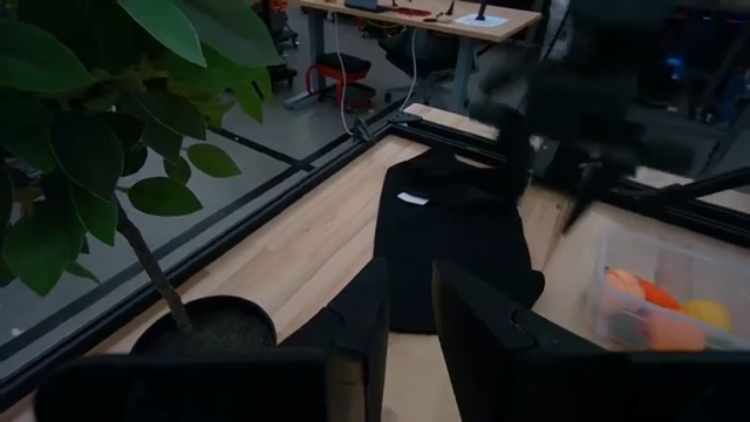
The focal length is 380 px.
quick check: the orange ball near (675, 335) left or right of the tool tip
Right.
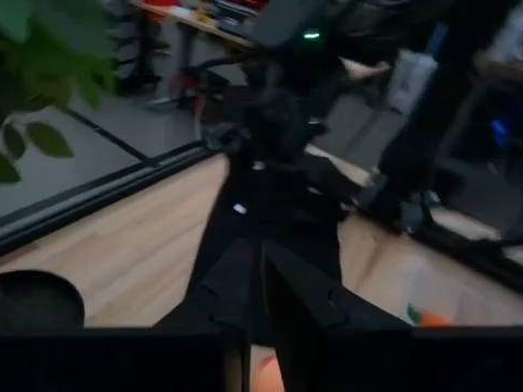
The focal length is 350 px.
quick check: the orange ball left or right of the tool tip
Right.
